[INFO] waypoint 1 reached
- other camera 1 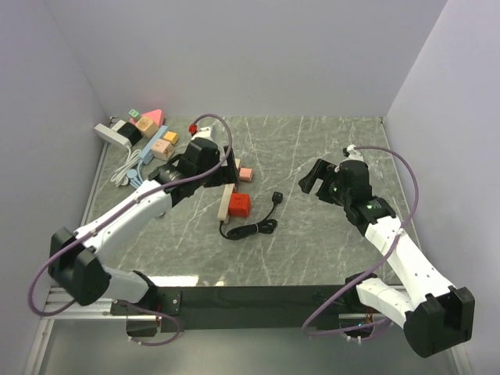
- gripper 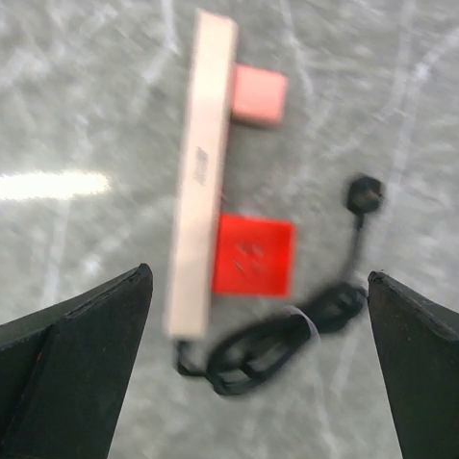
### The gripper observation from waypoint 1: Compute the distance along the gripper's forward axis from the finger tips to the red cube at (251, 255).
8.5 cm from the fingertips.

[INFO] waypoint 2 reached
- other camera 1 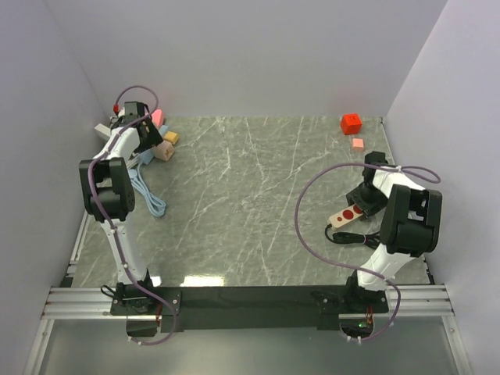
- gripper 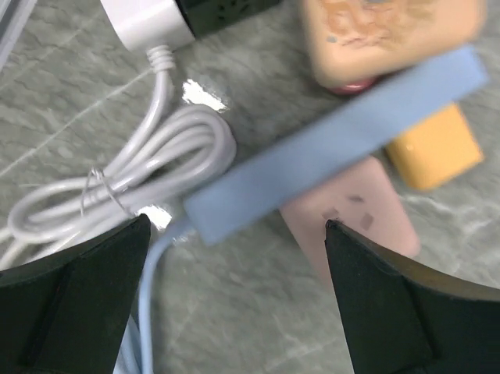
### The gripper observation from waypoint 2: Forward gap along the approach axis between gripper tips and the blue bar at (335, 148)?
It's 3.5 cm.

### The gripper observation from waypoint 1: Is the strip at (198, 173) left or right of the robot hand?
Confirmed: left.

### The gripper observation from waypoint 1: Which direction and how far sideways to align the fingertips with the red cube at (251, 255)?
Best guess: 1.2 cm to the left.

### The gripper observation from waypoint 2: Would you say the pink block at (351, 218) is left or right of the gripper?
Right, I think.

